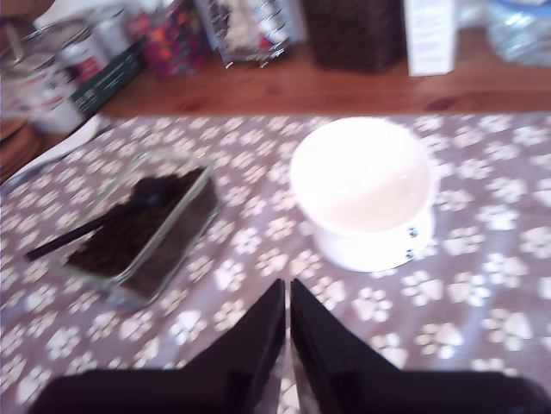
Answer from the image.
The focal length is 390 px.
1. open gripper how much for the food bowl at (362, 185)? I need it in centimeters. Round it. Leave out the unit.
12
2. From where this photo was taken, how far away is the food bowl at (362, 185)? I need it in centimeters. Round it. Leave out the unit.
39
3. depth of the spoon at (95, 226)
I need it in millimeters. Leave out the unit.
424
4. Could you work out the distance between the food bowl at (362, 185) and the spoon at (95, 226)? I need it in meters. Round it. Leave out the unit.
0.29
